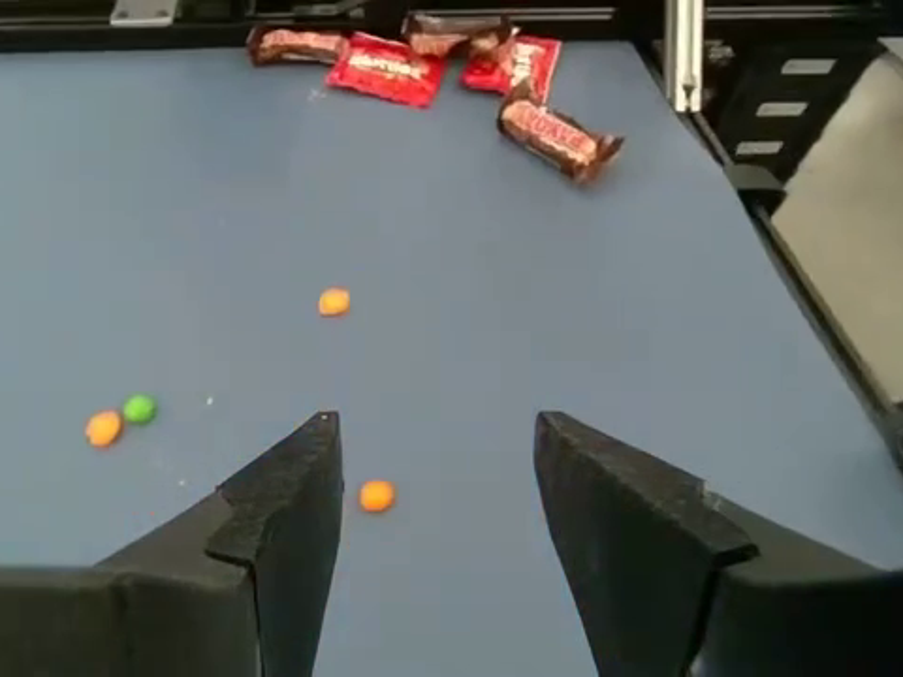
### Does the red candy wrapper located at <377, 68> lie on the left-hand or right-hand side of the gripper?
Left, that's it.

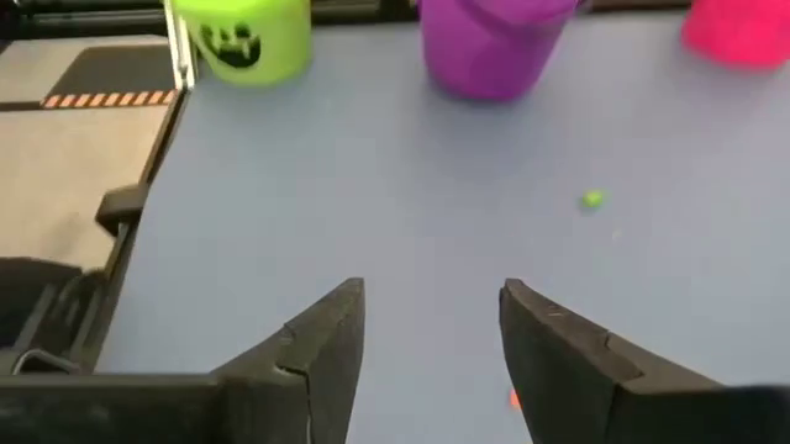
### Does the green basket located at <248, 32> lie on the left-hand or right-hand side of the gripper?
Left, that's it.

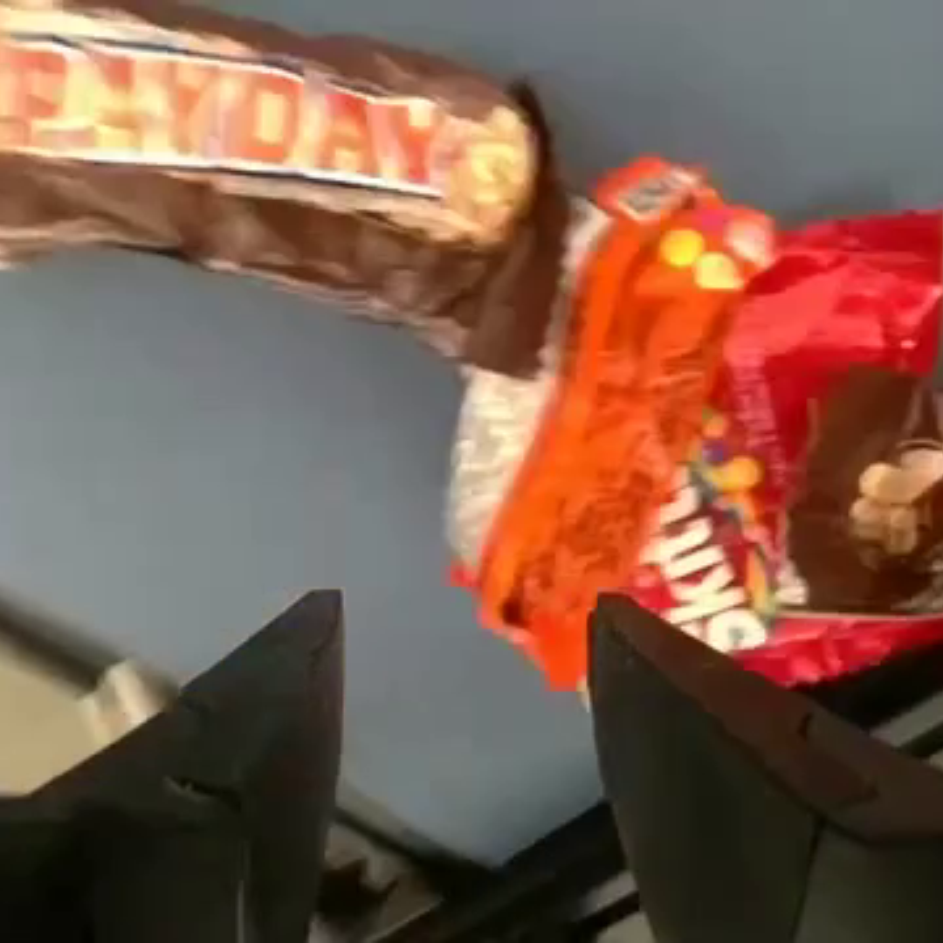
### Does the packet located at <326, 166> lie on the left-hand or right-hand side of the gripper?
Left, that's it.

